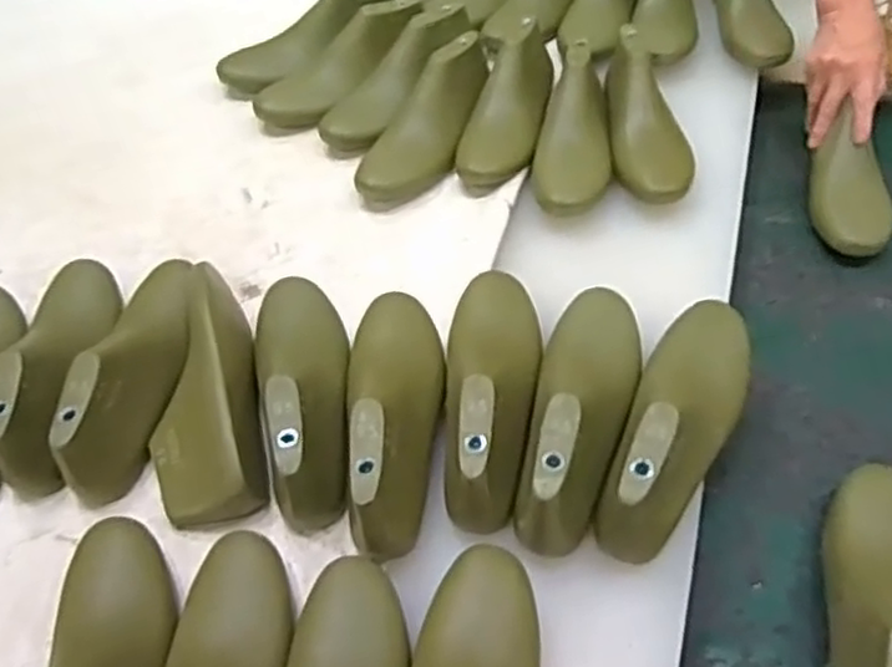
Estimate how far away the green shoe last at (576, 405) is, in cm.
69.9
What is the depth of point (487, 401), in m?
0.678
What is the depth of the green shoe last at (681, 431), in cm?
68.7
